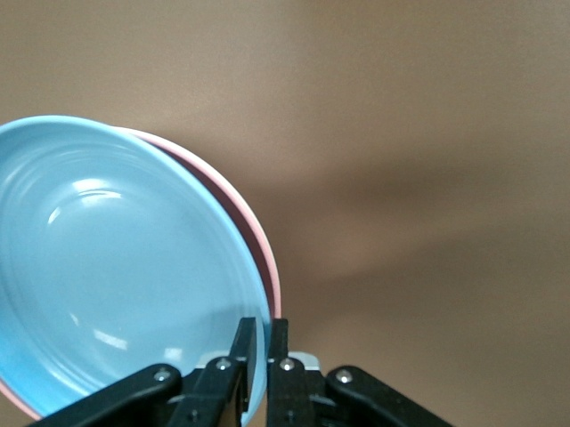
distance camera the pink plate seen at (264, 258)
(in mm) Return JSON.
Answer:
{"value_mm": 176}
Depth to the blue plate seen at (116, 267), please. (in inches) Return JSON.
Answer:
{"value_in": 6.9}
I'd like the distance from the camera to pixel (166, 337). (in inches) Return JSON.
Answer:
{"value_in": 7.1}
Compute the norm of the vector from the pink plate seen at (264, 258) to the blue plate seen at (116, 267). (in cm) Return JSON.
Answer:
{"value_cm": 7.6}
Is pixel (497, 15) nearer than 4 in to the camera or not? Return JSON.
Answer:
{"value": false}
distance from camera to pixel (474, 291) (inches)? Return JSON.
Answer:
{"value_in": 8.5}
